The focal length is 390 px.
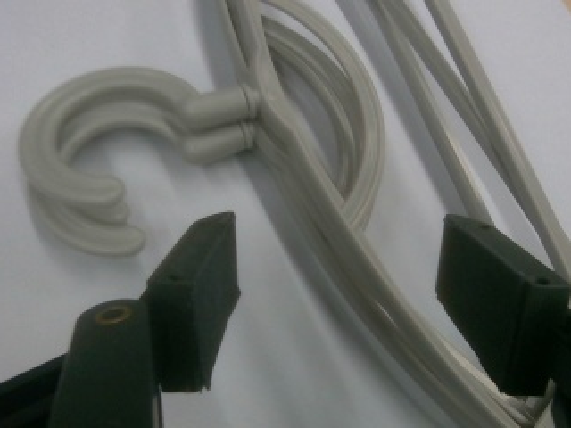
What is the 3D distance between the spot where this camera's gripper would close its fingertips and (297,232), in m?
0.059

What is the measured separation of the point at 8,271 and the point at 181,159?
75 millimetres

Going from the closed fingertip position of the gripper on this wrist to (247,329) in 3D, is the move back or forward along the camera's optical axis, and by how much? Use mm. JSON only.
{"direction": "forward", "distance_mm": 41}

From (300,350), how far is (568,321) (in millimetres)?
104

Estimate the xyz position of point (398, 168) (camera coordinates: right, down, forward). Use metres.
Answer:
(0.058, -0.023, 0.194)

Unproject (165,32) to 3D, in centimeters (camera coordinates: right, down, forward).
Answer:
(-5.8, -8.8, 19.1)

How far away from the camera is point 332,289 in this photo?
165 millimetres

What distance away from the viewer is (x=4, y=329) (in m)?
0.136

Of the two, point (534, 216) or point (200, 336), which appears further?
point (534, 216)

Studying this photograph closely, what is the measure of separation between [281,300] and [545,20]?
0.277 metres

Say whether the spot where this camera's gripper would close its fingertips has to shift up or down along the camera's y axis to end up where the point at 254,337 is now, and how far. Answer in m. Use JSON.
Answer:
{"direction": "down", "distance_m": 0.042}

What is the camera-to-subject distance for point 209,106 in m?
0.146

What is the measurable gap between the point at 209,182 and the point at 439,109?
0.436ft

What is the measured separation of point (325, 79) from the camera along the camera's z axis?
189 millimetres

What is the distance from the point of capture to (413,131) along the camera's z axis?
0.672 feet

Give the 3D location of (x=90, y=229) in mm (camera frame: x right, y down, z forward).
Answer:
(-71, 6, 144)

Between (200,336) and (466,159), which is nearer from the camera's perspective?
(200,336)

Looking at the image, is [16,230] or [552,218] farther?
[552,218]

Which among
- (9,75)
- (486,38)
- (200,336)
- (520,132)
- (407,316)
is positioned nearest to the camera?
(200,336)

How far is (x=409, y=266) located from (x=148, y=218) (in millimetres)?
116

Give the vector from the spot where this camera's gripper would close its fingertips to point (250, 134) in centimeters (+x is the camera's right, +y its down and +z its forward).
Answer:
(-2.8, -3.9, 4.8)

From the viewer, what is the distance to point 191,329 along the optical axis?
0.217 ft

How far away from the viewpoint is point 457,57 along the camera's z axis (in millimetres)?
230

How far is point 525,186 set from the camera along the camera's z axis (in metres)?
0.206

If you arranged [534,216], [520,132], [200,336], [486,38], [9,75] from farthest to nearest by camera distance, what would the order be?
[486,38]
[520,132]
[534,216]
[9,75]
[200,336]

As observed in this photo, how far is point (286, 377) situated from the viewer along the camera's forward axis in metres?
0.149

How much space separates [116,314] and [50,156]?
0.107 meters
